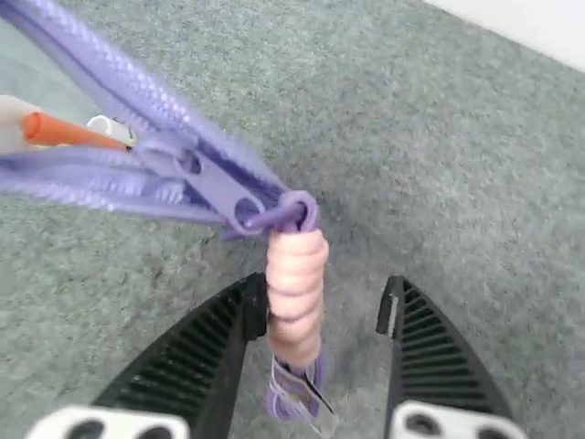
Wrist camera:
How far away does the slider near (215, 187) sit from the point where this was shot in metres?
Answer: 0.108
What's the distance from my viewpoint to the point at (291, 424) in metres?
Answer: 0.230
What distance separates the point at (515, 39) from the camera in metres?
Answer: 0.350
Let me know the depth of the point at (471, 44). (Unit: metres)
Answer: 0.349
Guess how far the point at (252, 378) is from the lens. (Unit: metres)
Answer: 0.240
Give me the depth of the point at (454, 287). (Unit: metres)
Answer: 0.263
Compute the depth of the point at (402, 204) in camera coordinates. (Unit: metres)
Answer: 0.287
